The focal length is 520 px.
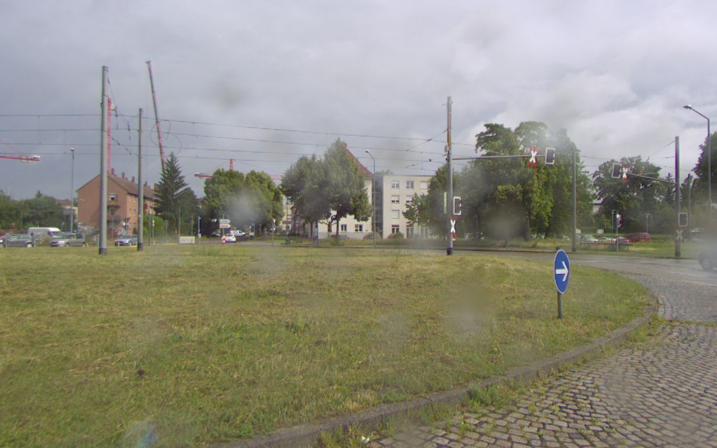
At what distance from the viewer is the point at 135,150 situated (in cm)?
3172

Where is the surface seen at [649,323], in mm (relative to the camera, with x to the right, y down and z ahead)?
(4032, 1320, 7332)

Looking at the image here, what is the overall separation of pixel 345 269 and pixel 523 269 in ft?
19.8

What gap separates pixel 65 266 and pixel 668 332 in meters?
12.4

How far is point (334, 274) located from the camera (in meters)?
11.6

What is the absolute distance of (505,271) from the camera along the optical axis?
14.4 meters

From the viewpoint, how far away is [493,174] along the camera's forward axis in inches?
2018

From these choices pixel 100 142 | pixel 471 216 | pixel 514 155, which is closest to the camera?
pixel 100 142

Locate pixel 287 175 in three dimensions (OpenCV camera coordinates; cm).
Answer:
(-976, -634, 7064)

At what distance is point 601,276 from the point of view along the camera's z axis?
43.6 feet

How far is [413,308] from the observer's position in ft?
24.9

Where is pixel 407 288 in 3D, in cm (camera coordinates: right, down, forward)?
(94, 118, 999)

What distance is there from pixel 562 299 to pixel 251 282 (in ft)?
17.9

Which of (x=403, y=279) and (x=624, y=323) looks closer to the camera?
(x=624, y=323)

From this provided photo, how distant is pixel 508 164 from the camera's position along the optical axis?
52.8m

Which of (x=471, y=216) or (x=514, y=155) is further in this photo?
(x=471, y=216)

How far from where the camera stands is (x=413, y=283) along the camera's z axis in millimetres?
10509

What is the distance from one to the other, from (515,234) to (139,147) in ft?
146

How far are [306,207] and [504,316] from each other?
56.9m

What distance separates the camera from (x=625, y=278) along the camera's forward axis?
42.4 ft

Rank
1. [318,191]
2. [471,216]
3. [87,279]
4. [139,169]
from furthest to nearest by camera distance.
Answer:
1. [471,216]
2. [318,191]
3. [139,169]
4. [87,279]

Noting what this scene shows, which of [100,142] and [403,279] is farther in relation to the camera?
[100,142]

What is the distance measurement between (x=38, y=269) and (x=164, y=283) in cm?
377
